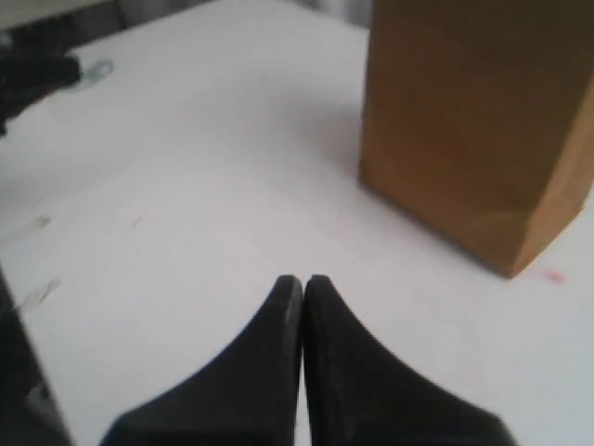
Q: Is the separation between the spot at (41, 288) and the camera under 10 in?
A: No.
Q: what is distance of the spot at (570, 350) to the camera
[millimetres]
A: Roughly 399 mm.
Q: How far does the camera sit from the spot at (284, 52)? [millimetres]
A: Close to 893 mm.
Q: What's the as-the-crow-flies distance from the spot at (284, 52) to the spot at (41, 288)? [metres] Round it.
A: roughly 0.61 m
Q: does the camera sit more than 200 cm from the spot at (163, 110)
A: No.
